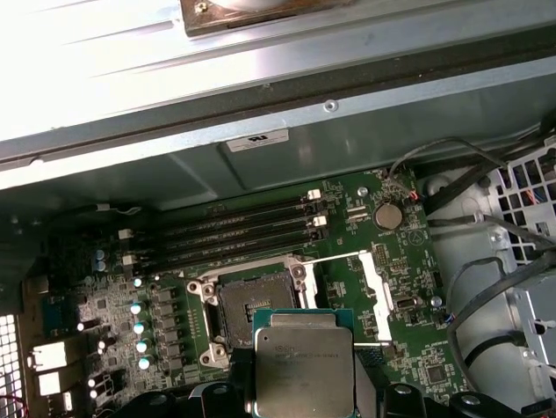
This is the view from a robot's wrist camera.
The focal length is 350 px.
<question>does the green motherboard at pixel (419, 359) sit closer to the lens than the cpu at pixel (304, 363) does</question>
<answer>No.</answer>
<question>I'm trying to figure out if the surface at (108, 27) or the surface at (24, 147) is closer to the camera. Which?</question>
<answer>The surface at (24, 147).</answer>
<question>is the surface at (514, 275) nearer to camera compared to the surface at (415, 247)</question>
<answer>Yes.</answer>
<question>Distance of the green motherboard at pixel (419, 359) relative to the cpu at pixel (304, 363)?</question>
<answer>Around 0.156 m.</answer>
